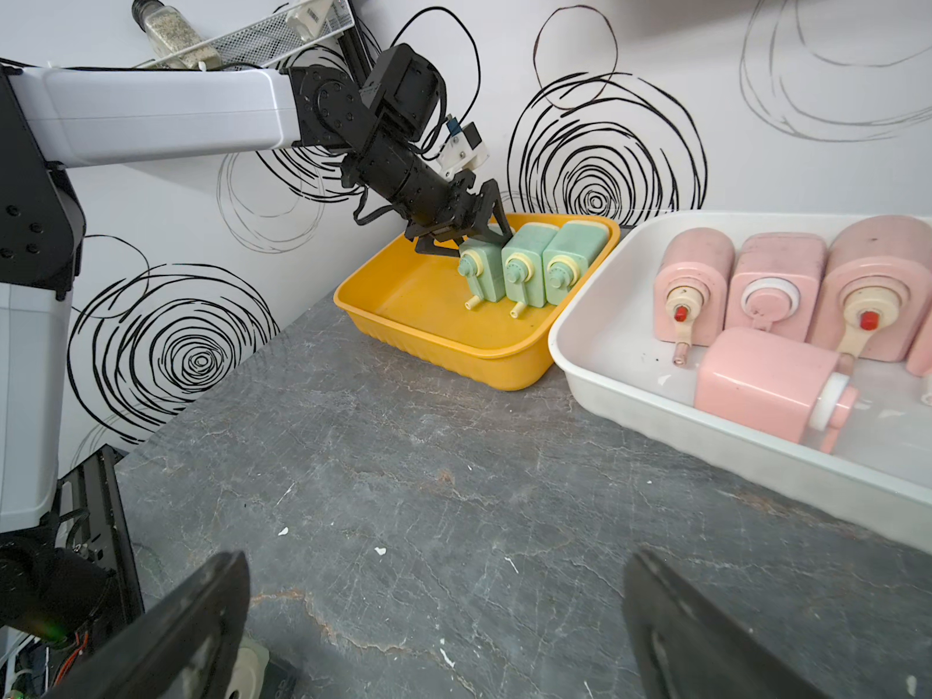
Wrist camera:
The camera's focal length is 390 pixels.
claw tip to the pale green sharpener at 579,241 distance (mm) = 407
